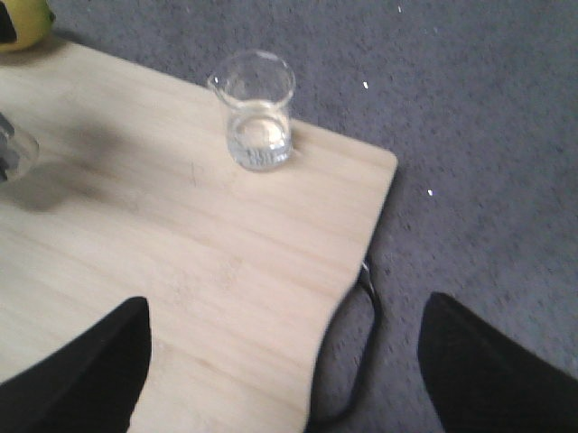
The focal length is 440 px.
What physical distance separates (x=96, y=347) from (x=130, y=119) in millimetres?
268

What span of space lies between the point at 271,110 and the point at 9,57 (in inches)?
9.62

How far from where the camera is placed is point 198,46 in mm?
400

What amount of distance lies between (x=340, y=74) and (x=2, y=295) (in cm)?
29.5

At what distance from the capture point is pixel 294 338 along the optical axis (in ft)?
0.788

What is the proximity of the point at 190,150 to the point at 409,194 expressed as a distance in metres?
0.159

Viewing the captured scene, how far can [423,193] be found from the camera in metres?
0.318

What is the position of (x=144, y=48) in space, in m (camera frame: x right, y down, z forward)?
(-0.132, -0.141, 0.396)

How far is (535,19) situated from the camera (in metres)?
0.433

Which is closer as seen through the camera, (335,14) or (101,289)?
(101,289)

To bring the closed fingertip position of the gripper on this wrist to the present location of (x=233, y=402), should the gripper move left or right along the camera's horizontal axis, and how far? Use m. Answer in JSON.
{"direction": "left", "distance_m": 0.030}

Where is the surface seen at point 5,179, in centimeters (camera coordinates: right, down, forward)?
(-17.0, -1.6, 26.5)

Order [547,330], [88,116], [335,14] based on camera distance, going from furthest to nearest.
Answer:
1. [335,14]
2. [88,116]
3. [547,330]

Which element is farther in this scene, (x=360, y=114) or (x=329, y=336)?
(x=360, y=114)

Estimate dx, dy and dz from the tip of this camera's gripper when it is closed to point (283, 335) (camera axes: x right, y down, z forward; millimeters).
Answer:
(-6, 38, 124)

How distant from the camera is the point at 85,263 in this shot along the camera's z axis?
261mm

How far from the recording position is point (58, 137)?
314 mm

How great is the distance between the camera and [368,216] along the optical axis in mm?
284

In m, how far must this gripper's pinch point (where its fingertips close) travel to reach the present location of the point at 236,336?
0.133

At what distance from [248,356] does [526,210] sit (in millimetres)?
217

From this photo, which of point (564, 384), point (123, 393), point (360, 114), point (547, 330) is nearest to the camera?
point (564, 384)

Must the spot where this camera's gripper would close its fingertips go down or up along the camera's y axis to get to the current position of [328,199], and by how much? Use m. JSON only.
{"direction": "up", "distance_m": 0.036}

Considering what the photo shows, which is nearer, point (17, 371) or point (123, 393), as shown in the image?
point (123, 393)

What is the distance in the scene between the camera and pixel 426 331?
11.0cm

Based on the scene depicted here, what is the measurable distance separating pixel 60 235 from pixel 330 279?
0.166 m

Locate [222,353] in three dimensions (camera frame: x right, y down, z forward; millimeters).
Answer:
(-37, 78, 235)

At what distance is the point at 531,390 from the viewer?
0.071 metres
